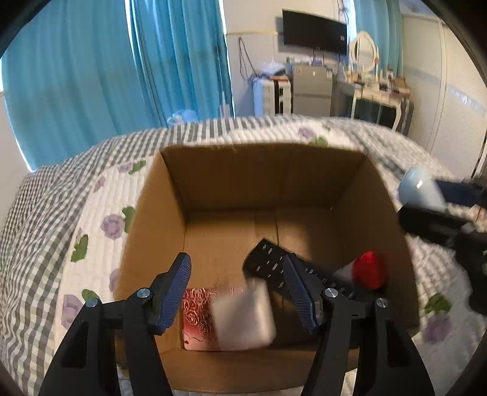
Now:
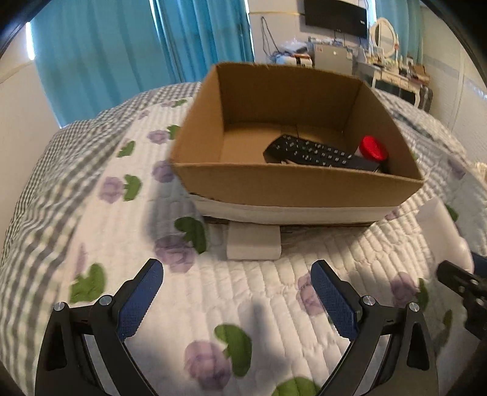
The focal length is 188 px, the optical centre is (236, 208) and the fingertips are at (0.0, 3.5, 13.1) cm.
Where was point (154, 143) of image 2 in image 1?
[108, 238]
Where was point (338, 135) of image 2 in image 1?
[326, 214]
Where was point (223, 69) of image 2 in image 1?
[173, 156]
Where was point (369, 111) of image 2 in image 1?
[370, 197]
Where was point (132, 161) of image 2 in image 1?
[88, 268]
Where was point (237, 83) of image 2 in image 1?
[195, 170]
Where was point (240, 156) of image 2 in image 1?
[205, 270]
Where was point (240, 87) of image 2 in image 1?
[198, 175]
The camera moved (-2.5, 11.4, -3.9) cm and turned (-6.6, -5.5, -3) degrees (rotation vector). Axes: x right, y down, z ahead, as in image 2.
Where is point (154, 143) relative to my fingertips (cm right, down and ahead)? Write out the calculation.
Same point in image 1: (108, 238)
Lens distortion: too large to triangulate
Depth ~ 27.7 cm
Right of the camera ~ -13.6 cm
Down from the camera ~ -10.8 cm
From the fingertips = (right, down, depth) - fingertips = (-13.6, -10.8, 27.7) - (0.0, 3.5, 13.1) = (-13.6, -14.3, 14.6) cm
Would closing now pinch that exact spot? no
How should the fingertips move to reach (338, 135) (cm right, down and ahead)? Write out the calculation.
Same point in image 1: (326, 214)
Lens distortion: too large to triangulate
Depth ~ 26.2 cm
Right of the camera ~ 17.2 cm
Down from the camera ~ -12.3 cm
From the fingertips = (right, down, depth) - fingertips = (17.2, -12.3, 26.2) - (0.0, 3.5, 13.1) = (17.2, -15.8, 13.1) cm
Would closing now pinch that exact spot? no
